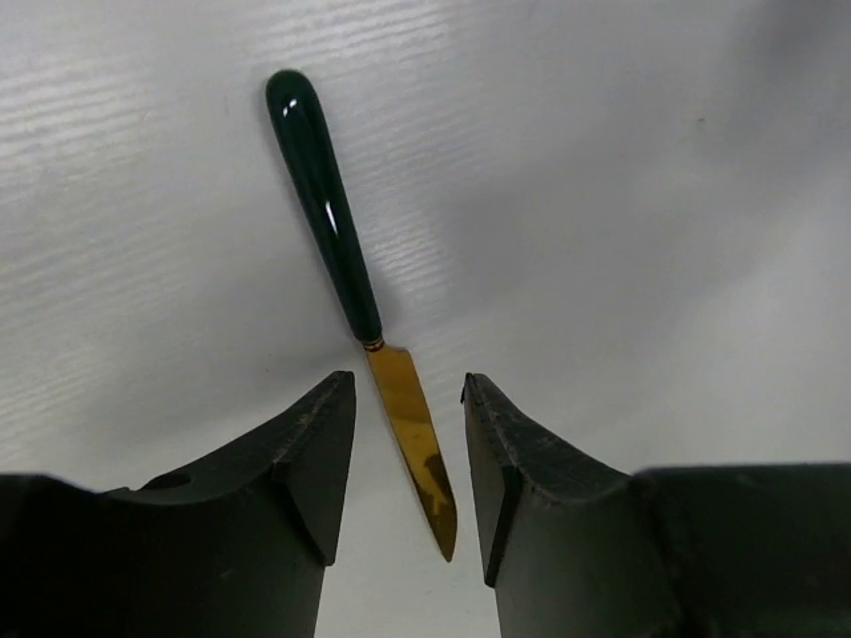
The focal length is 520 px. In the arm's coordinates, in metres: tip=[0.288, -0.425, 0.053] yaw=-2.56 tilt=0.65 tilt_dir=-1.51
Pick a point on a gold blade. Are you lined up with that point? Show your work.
Gold blade: at (391, 364)
Where the gripper would land if it went straight down: (378, 344)
Gap right in the image ≈ 0.005 m
Gap up in the image ≈ -0.009 m
Image right, in the arm's axes = (cos(yaw), sin(yaw)) = (cos(-2.56), sin(-2.56)) = (-0.836, -0.549)
Image up, in the arm's axes = (-sin(yaw), cos(yaw)) = (0.549, -0.836)
Move = gap right × image right + gap up × image up = 0.005 × (-0.836, -0.549) + (-0.009) × (0.549, -0.836) = (-0.009, 0.005) m
Target = tip + move = (0.288, -0.425) + (-0.009, 0.005) = (0.279, -0.420) m
Distance to move = √((-0.009)² + 0.005²) = 0.010 m
Lined up (within 0.02 m)? 0.010 < 0.02, so yes
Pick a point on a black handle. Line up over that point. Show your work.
Black handle: at (299, 125)
Where the gripper would land if it went straight down: (378, 344)
Gap right in the image ≈ -0.022 m
Gap up in the image ≈ 0.069 m
Image right, in the arm's axes = (cos(yaw), sin(yaw)) = (cos(-2.56), sin(-2.56)) = (-0.836, -0.549)
Image up, in the arm's axes = (-sin(yaw), cos(yaw)) = (0.549, -0.836)
Move = gap right × image right + gap up × image up = -0.022 × (-0.836, -0.549) + 0.069 × (0.549, -0.836) = (0.056, -0.046) m
Target = tip + move = (0.288, -0.425) + (0.056, -0.046) = (0.344, -0.471) m
Distance to move = √(0.056² + (-0.046)²) = 0.072 m
Already lined up (within 0.02 m)? 0.072 ≥ 0.02, so no
